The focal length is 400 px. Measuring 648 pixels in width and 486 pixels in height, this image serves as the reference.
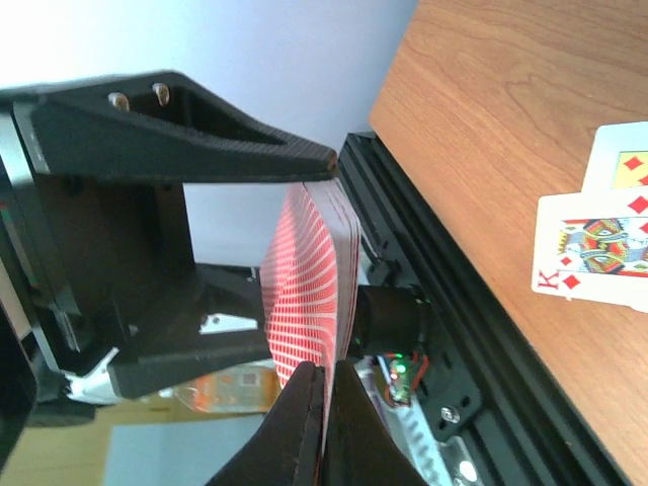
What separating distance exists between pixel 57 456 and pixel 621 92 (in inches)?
77.71

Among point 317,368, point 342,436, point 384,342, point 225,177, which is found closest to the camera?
point 342,436

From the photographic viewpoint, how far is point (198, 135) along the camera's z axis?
109mm

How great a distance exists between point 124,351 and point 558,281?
0.241 meters

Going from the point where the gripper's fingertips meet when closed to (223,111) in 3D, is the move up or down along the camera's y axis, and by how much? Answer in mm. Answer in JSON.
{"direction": "up", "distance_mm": 78}

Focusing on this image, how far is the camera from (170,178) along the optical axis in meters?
0.109

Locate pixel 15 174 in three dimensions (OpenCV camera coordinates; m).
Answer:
(-0.084, -0.018, 0.106)

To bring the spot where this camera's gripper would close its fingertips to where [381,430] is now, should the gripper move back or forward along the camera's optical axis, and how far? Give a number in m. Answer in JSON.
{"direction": "back", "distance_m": 0.034}

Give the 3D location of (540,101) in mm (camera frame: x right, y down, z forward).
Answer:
(149, -97, 272)

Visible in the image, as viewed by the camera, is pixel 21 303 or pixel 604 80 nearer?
pixel 21 303

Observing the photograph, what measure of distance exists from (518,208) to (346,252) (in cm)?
23.4

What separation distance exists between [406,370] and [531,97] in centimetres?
24.8

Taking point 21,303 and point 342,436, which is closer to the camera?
point 342,436

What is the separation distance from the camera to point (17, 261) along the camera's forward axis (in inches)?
4.81

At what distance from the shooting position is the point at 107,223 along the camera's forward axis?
0.137 m

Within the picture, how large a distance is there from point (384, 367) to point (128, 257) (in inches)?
12.67

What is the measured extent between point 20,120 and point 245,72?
0.424m

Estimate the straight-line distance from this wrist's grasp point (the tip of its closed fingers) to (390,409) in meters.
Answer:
0.335

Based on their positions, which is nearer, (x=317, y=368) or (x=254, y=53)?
(x=317, y=368)

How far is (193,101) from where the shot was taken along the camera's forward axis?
0.137 m

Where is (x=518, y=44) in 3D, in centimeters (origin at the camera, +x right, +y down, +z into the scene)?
(14.6, -14.9, 29.5)

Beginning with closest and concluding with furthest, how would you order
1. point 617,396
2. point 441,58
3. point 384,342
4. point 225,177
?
point 225,177, point 617,396, point 384,342, point 441,58

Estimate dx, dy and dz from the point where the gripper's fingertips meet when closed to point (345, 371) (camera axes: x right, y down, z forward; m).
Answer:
(0.003, -0.008, -0.016)

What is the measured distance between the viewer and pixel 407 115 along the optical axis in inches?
16.76

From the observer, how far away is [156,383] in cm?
14.4

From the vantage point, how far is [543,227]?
0.851 ft

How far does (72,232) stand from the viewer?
12.1 cm
